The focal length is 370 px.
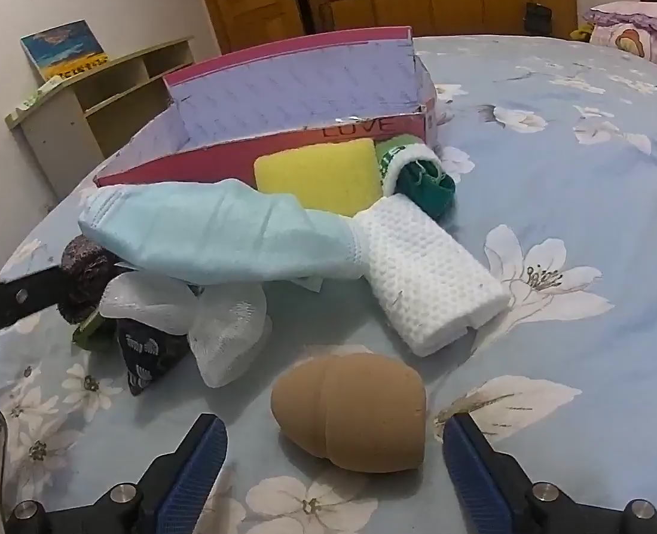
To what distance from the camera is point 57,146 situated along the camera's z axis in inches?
45.39

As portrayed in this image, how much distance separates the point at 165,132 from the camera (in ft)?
1.23

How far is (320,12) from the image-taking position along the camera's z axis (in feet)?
8.70

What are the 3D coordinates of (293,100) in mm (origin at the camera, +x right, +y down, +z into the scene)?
(-38, -181, 369)

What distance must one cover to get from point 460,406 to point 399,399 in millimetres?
35

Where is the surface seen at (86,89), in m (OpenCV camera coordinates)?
(-1.130, -0.892, 1.319)

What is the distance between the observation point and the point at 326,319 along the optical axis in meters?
0.17

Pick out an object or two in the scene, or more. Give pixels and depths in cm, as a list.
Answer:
- yellow sponge (318, 172): 19.6 cm
- green sock (419, 172): 17.6 cm
- tan egg-shaped sponge (348, 410): 10.2 cm
- box (289, 94): 36.4 cm
- white knitted cloth (431, 274): 15.5 cm

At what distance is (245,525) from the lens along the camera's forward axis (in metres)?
0.10

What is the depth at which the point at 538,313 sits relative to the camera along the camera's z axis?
0.458 ft

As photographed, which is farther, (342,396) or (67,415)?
(67,415)

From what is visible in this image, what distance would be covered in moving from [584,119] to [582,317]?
306mm

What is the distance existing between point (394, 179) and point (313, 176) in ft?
0.14

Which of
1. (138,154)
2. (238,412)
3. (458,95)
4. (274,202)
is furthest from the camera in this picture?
(458,95)

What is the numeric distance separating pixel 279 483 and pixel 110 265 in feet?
0.42

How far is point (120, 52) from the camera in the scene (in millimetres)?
1710

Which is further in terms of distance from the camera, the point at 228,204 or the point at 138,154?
the point at 138,154

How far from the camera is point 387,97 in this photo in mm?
351
